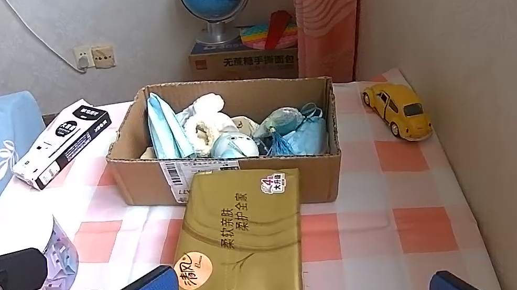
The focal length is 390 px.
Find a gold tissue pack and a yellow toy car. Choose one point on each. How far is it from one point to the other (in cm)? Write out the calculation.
Gold tissue pack: pixel (243, 247), depth ≈ 28.1 cm
Yellow toy car: pixel (398, 111), depth ≈ 46.1 cm
Gap across the image ≈ 20.6 cm
Depth gap = 46.1 - 28.1 = 18.0 cm
Distance = sqrt(gap across the image^2 + depth gap^2) = sqrt(20.6^2 + 18.0^2) = 27.4 cm
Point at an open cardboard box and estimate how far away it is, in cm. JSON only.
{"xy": [136, 179], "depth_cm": 36.3}
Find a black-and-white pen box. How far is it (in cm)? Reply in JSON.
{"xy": [62, 145], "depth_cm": 45.3}
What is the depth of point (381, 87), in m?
0.508
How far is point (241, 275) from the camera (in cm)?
26.4
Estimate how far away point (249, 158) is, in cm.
34.8
